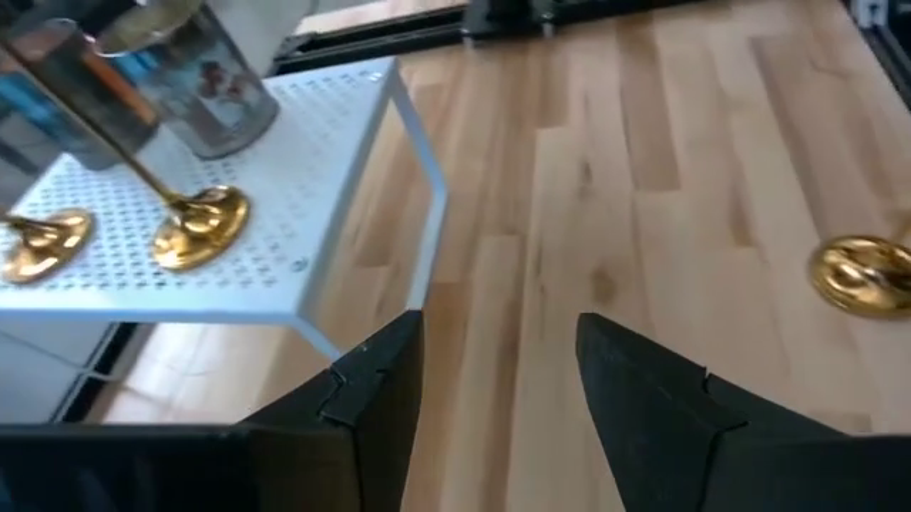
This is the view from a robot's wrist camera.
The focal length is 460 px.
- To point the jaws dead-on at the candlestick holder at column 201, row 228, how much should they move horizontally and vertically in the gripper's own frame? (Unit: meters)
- Left 0.168 meters and down 0.022 meters
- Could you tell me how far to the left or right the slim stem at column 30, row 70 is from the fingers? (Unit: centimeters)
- Left 31.0 centimeters
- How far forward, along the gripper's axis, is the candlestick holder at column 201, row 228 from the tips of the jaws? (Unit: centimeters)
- 17.3 centimeters
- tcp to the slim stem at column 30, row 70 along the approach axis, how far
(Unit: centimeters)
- 24.7 centimeters
